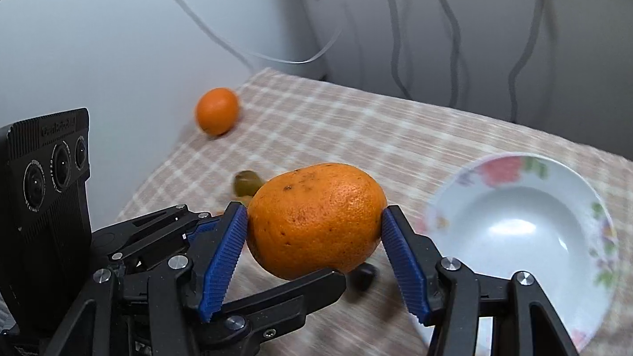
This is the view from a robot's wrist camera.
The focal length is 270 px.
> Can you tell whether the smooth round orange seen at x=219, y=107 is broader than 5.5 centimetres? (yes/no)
Yes
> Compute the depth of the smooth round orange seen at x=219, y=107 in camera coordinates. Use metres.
0.377
